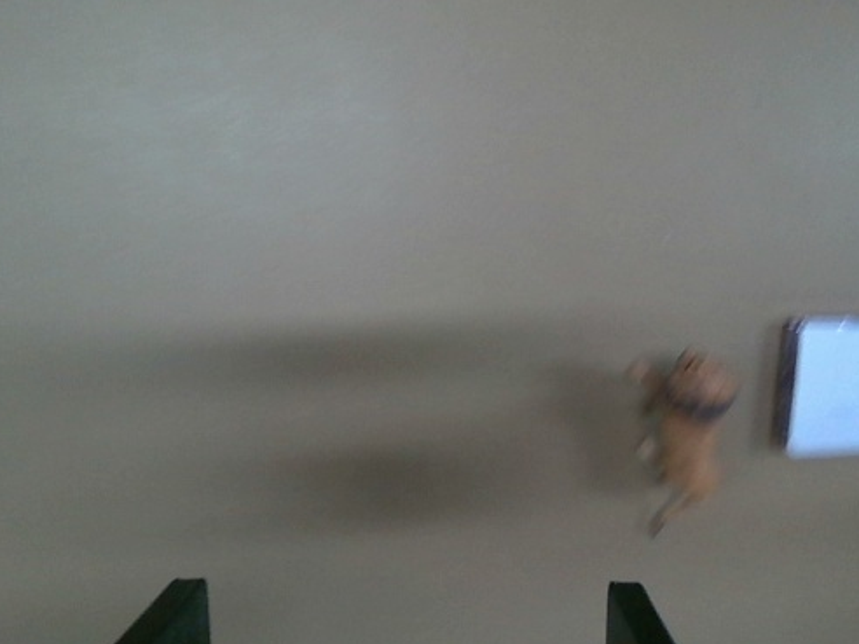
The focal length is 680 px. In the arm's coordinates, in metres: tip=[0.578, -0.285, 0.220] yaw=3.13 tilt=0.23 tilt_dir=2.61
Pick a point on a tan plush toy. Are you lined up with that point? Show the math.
Tan plush toy: at (694, 395)
Going straight down, the gripper lands at: (354, 375)
Gap right in the picture ≈ 0.180 m
Gap up in the picture ≈ -0.011 m
Picture right, in the arm's axes = (cos(yaw), sin(yaw)) = (cos(3.13), sin(3.13)) = (-1.000, 0.012)
Picture up, in the arm's axes = (-sin(yaw), cos(yaw)) = (-0.012, -1.000)
Move = gap right × picture right + gap up × picture up = 0.180 × (-1.000, 0.012) + (-0.011) × (-0.012, -1.000) = (-0.180, 0.013) m
Goal = tip + move = (0.578, -0.285) + (-0.180, 0.013) = (0.398, -0.272) m
Distance to move = √((-0.180)² + 0.013²) = 0.180 m
Lined up (within 0.02 m)? 0.180 ≥ 0.02, so no
